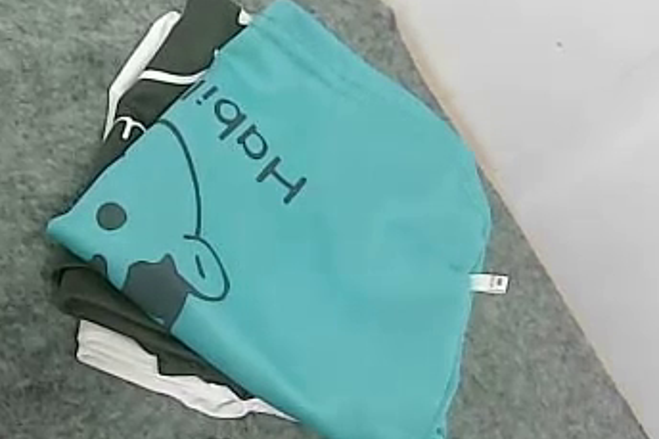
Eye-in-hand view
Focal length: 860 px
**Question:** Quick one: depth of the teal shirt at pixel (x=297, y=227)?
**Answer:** Approximately 31.7 centimetres

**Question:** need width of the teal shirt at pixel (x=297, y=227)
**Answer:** Approximately 13.9 centimetres

